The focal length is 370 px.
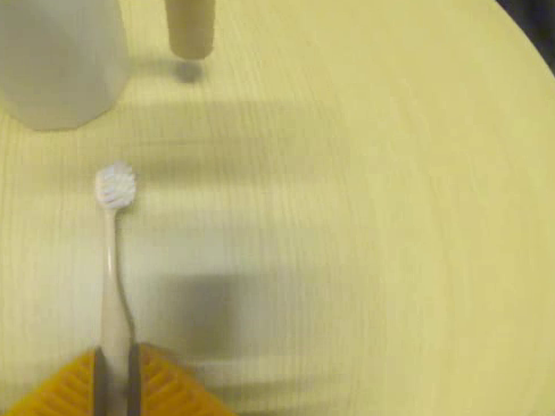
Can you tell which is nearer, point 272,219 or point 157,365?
point 157,365

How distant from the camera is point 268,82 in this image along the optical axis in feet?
0.662

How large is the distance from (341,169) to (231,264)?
83 mm

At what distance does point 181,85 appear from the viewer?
0.185m

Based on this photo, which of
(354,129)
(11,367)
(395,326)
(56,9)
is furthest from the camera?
(354,129)

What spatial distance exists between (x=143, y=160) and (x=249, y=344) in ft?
0.365

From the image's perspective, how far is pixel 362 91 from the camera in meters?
0.220

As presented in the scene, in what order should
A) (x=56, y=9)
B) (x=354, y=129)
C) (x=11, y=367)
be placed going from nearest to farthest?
(x=56, y=9)
(x=11, y=367)
(x=354, y=129)

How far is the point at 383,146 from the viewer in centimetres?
21.1

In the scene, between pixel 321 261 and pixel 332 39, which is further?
pixel 332 39

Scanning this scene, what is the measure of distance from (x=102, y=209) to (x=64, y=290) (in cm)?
4.7

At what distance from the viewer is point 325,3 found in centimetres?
24.5

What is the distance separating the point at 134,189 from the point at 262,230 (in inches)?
2.50

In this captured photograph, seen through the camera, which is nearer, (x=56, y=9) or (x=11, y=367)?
(x=56, y=9)

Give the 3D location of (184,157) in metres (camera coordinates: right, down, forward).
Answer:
(-0.044, -0.028, 0.172)

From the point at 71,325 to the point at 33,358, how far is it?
0.027 meters

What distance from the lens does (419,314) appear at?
19.0 centimetres

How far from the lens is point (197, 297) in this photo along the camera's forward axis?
156 millimetres

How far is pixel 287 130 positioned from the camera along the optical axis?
194 mm

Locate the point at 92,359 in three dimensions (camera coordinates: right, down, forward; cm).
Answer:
(-6.6, 6.9, 11.7)

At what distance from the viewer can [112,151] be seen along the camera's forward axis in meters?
0.162

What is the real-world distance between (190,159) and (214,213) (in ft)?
0.106

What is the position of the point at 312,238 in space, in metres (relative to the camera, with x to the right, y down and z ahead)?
(0.018, 0.016, 0.181)
